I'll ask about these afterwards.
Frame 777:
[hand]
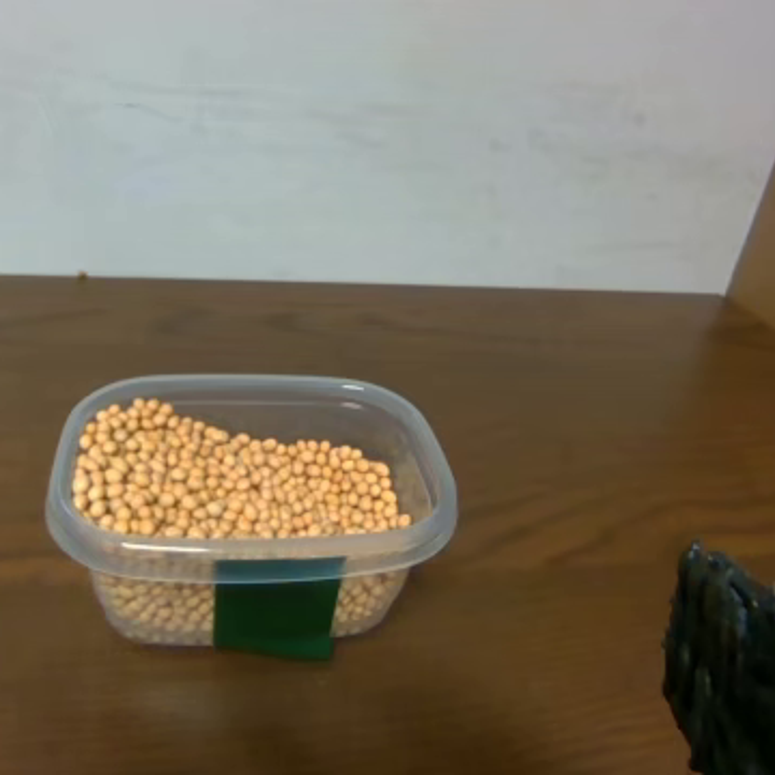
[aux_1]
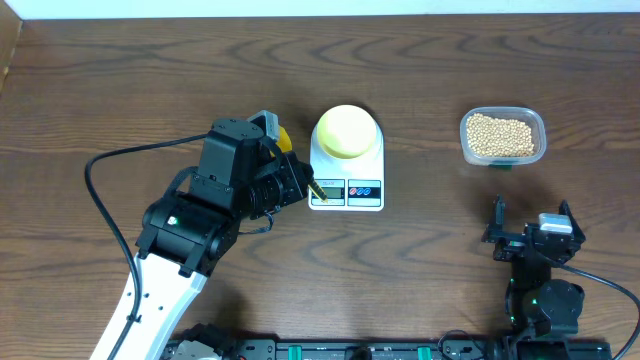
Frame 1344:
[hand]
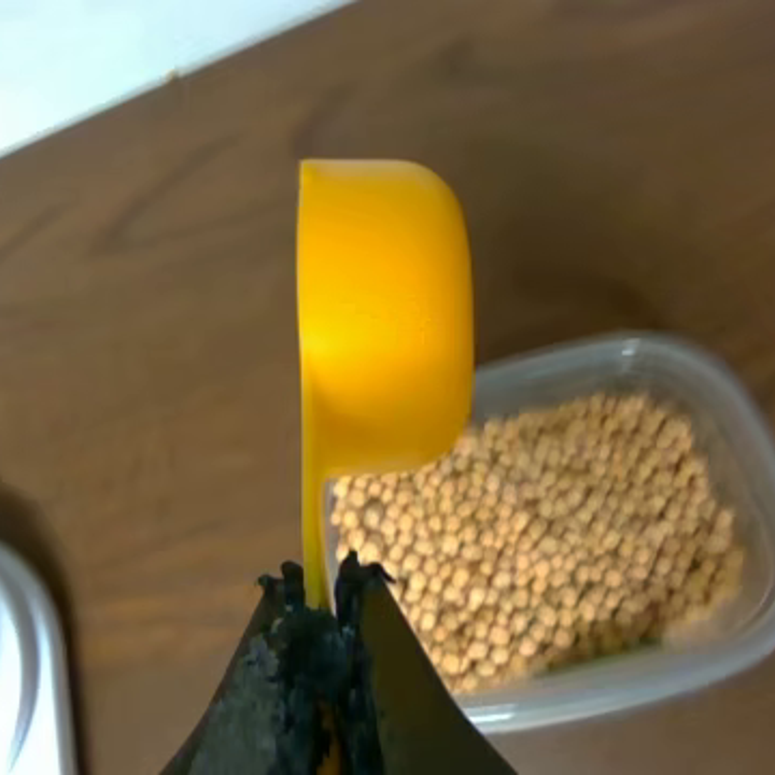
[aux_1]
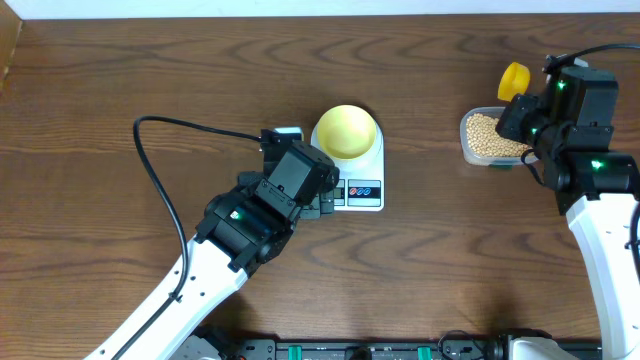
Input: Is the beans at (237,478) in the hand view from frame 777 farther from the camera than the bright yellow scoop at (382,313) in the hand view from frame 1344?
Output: Yep.
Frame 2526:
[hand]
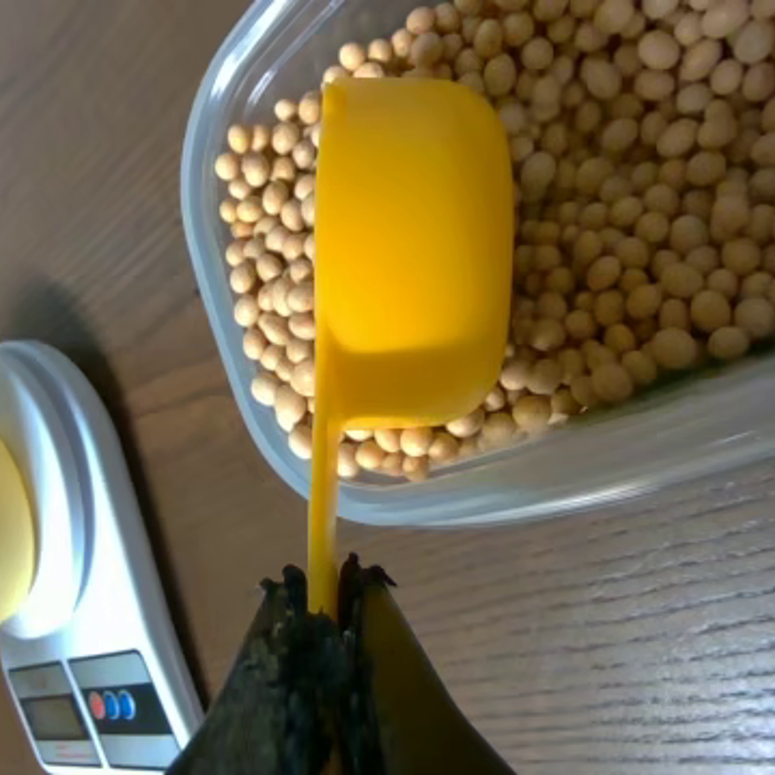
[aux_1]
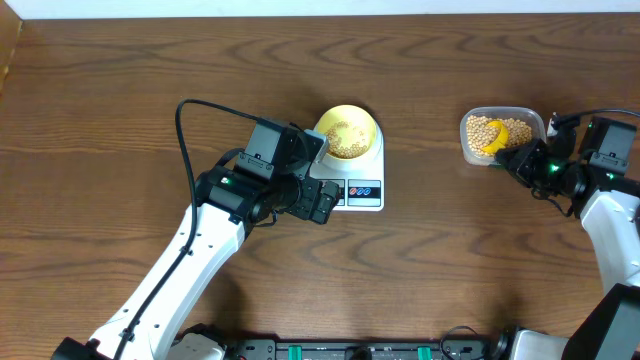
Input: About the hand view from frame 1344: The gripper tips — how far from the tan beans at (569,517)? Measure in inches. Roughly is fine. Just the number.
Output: 8
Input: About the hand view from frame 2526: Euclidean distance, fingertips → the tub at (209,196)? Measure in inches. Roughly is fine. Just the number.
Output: 4
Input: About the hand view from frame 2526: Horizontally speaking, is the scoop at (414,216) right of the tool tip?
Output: Yep.
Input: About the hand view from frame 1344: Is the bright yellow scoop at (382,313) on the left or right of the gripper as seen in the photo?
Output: right
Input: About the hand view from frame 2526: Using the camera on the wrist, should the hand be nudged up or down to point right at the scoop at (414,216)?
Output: up
